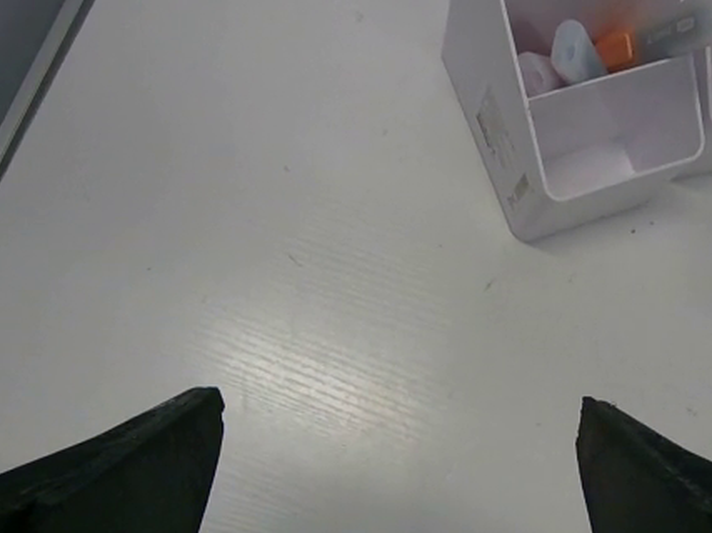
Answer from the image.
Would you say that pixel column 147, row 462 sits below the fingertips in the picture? yes
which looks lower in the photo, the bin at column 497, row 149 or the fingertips the fingertips
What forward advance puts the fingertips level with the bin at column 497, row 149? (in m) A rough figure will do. 0.24 metres
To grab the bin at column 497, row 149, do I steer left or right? right
